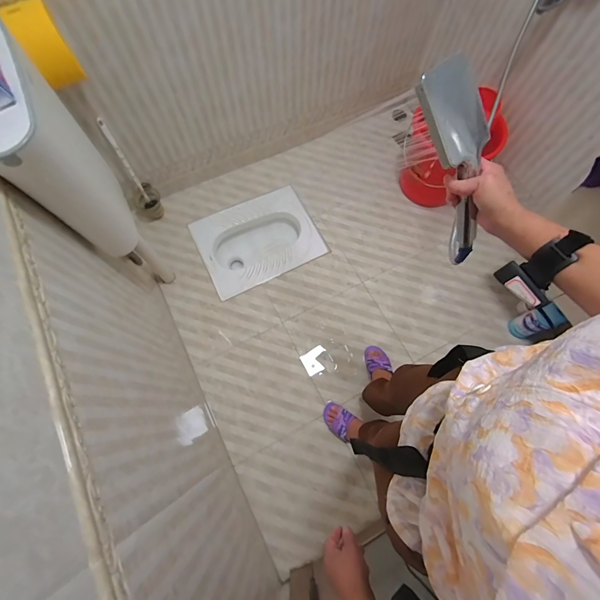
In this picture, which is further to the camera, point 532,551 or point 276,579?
point 276,579

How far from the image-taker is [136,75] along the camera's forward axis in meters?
1.042

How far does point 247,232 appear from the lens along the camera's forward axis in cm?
158.1

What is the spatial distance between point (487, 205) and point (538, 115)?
45.88 inches

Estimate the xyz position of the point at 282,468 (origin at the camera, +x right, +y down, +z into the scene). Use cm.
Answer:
(-6.6, 62.7, 116.7)

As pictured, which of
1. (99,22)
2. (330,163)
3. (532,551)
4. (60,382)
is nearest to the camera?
(532,551)

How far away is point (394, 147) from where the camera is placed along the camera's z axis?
5.672 ft

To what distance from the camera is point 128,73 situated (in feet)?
3.347

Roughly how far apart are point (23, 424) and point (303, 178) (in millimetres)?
1538

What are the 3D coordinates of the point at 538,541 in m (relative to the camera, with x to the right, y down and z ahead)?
(0.102, 0.103, 0.134)

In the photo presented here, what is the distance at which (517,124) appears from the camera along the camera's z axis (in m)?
1.267

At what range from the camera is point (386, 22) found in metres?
1.396

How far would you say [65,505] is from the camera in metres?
0.374

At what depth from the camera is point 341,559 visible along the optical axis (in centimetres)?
45.3

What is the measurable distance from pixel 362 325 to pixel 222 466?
76.4cm

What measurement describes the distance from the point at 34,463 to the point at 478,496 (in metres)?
0.455

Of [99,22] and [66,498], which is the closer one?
[66,498]

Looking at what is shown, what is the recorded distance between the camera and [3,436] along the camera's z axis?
13.52 inches

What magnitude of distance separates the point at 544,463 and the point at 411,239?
1466 millimetres

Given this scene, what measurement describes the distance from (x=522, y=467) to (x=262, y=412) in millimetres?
1159

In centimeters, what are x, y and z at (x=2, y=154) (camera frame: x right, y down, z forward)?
(-45.3, -22.2, 47.7)

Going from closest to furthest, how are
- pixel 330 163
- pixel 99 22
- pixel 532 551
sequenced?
pixel 532 551 < pixel 99 22 < pixel 330 163

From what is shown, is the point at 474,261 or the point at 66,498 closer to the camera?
the point at 66,498
